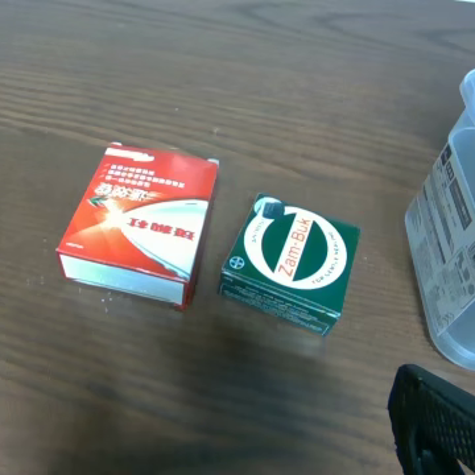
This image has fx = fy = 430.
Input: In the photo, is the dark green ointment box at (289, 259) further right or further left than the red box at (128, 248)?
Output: right
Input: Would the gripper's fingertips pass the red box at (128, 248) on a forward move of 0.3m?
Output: yes
